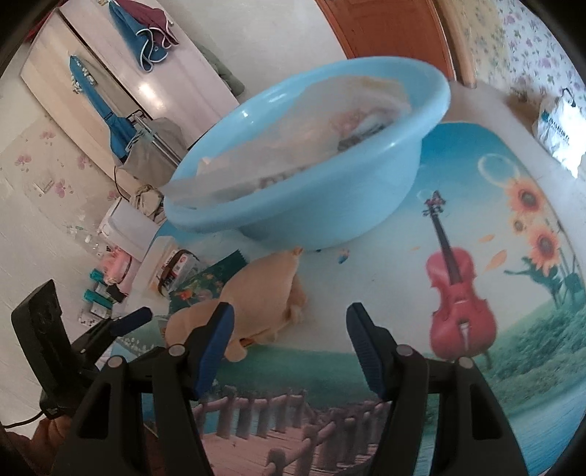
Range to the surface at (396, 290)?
It's roughly 13.3 centimeters from the lens.
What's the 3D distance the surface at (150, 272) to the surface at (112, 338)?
Straight line: 10.7 centimeters.
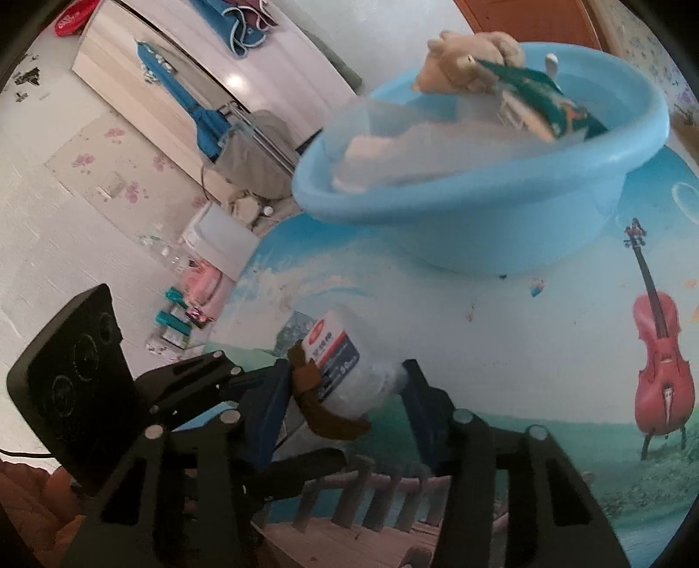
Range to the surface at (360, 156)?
It's roughly 12.6 centimeters from the lens.
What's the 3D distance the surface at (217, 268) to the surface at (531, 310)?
Straight line: 53.0 centimeters.
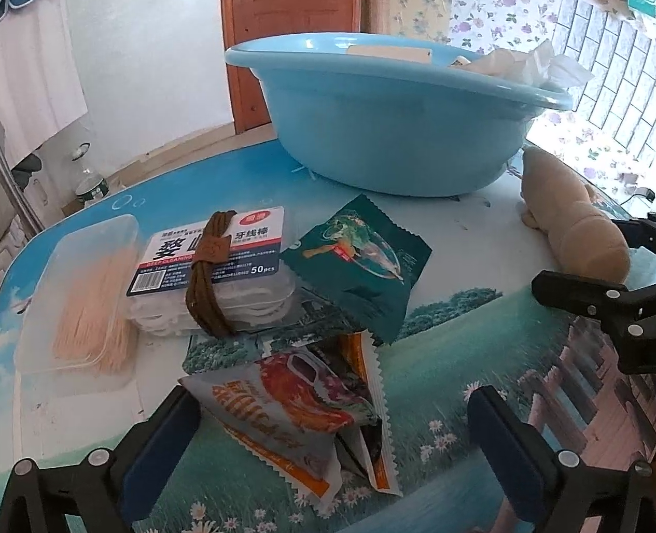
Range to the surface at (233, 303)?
It's roughly 11.1 centimeters from the lens.
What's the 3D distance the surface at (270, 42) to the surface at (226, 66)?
Straight line: 141.7 centimeters.
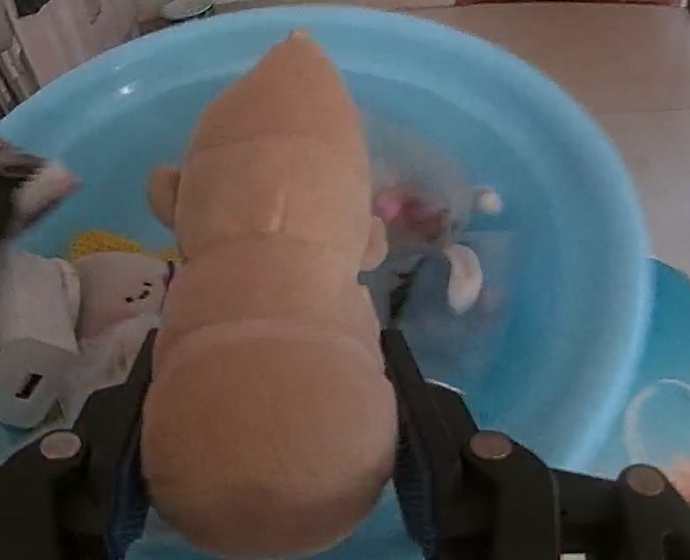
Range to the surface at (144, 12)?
It's roughly 140.9 centimeters from the lens.
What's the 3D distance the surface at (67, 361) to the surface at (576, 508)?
Straight line: 13.1 centimeters.
